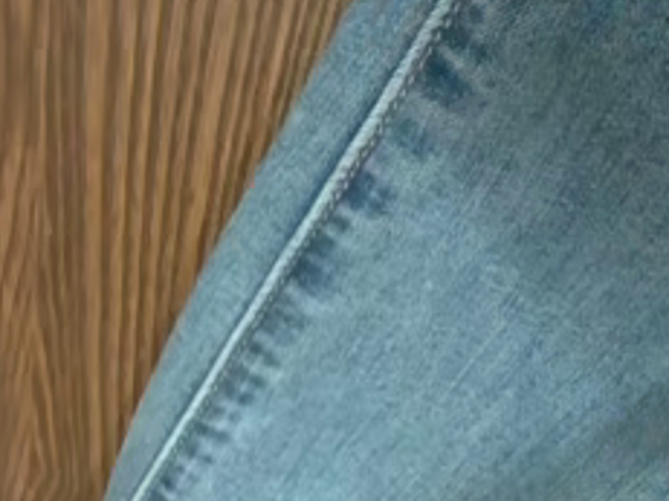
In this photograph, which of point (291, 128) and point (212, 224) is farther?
point (212, 224)

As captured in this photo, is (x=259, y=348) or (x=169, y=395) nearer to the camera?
(x=259, y=348)

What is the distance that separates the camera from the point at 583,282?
16.1 cm

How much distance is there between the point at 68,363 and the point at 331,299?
83mm

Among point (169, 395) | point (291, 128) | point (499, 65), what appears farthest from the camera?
point (169, 395)

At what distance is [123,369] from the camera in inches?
9.23

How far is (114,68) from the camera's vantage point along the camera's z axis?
183mm

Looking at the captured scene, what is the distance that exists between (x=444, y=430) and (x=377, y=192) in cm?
5.7

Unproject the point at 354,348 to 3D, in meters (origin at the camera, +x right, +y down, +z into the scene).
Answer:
(0.005, 0.020, 0.195)

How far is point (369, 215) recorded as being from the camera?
17.5cm

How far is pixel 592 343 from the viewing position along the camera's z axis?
0.550 feet

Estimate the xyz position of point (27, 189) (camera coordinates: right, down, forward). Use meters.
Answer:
(-0.062, -0.012, 0.212)

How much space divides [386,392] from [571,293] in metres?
0.05

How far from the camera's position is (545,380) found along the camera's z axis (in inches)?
6.99

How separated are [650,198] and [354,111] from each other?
0.171 feet

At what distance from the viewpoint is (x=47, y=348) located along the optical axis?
243 millimetres

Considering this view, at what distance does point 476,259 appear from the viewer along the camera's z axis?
0.17m

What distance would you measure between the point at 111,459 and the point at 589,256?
15.2 centimetres

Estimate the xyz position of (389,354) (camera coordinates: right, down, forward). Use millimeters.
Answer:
(12, 21, 192)

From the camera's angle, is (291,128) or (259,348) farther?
(259,348)

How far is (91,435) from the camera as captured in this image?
25.6cm

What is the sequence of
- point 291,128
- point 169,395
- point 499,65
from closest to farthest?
point 499,65, point 291,128, point 169,395

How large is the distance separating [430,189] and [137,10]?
0.06 metres
